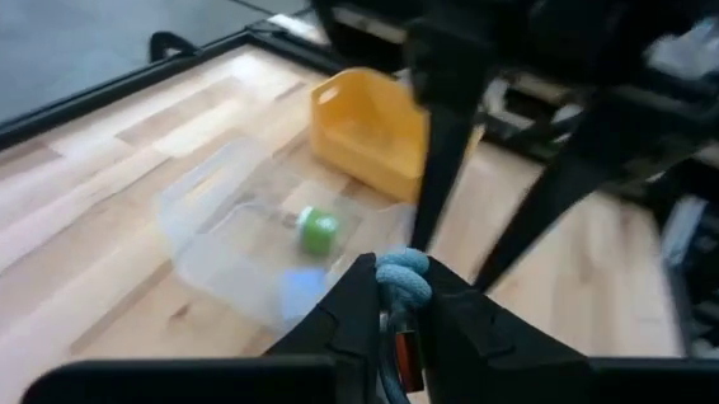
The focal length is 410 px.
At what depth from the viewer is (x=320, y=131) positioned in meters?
0.49

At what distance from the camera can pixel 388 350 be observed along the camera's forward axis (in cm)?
9.0

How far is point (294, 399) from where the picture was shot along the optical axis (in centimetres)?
3.5

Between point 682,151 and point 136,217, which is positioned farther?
point 136,217

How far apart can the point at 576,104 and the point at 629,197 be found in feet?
1.96

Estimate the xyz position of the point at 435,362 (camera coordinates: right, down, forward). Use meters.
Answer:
(0.016, 0.033, 0.085)

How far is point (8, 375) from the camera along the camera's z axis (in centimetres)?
27.8

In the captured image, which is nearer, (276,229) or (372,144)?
(276,229)

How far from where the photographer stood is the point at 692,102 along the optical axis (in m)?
0.12

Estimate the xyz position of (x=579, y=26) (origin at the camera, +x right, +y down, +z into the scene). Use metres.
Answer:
(0.065, -0.052, 0.120)

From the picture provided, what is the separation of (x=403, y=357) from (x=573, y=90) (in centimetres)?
10.1

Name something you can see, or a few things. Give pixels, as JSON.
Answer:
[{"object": "clear bin", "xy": [224, 229]}]

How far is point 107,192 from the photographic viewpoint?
1.357ft

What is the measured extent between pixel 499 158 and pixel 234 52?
47.1 cm

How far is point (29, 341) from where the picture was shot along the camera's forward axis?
0.30 metres

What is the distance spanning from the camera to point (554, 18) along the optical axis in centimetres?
12.2

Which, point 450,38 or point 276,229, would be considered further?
point 276,229

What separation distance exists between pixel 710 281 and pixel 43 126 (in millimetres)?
942
